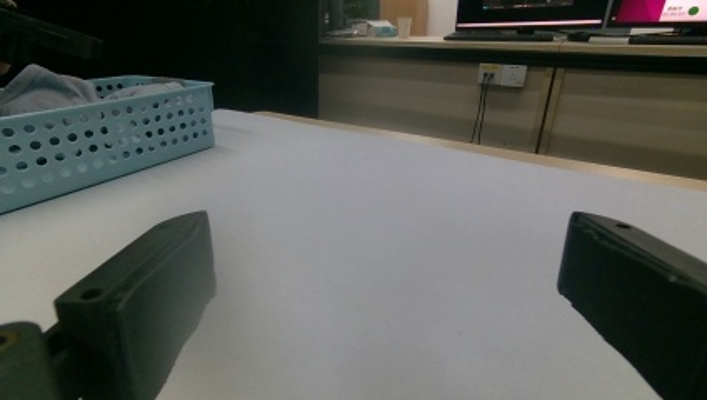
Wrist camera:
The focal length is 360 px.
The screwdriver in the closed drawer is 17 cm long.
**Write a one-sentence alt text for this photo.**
A robot gripper's two dark fingers reach over a white tabletop, with a container of grey cloth on the left and computer screens in the background.

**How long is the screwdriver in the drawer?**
The screwdriver in the drawer is 17 cm long.

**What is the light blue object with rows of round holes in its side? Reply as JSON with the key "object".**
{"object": "basket"}

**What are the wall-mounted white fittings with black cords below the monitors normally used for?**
They are normally used to supply electrical power to plugged-in devices.

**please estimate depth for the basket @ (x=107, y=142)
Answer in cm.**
38.0 cm.

